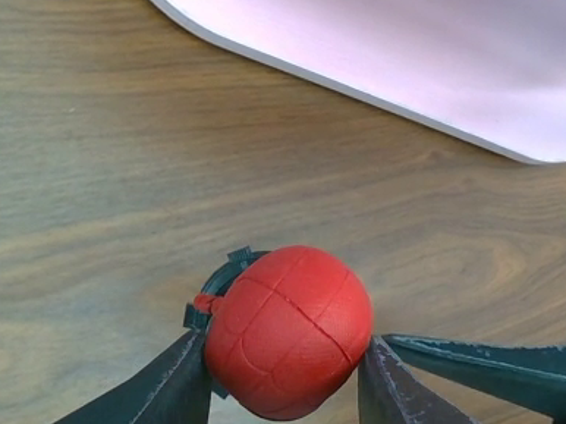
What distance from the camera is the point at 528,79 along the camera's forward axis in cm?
38.7

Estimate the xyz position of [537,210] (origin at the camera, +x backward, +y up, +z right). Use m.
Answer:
(-0.426, 0.001, 0.195)

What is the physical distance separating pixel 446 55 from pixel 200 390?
0.992 feet

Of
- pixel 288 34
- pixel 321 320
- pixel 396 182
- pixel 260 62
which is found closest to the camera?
pixel 321 320

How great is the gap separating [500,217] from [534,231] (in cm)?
3.5

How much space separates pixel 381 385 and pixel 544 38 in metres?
0.36

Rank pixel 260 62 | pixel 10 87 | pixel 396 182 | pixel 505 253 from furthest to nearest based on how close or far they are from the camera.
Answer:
pixel 505 253
pixel 396 182
pixel 260 62
pixel 10 87

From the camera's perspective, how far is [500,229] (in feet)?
1.35

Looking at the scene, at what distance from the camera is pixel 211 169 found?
0.33 m

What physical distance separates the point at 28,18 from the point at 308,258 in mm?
240

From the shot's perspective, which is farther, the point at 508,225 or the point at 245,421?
the point at 508,225

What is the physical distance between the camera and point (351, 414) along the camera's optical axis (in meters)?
0.36

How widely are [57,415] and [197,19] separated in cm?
21.6

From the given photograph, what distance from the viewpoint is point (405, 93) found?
349 mm

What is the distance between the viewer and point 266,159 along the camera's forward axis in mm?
343

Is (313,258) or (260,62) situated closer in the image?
(313,258)

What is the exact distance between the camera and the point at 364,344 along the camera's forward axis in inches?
4.97

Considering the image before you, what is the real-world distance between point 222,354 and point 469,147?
32.5cm

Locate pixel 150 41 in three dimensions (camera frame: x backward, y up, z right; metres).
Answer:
(-0.319, 0.091, -0.071)

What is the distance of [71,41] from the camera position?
30.4cm

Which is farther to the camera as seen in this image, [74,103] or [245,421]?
[245,421]

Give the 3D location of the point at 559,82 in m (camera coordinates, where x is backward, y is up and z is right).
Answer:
(-0.398, 0.091, 0.195)

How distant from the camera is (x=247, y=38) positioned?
1.022ft
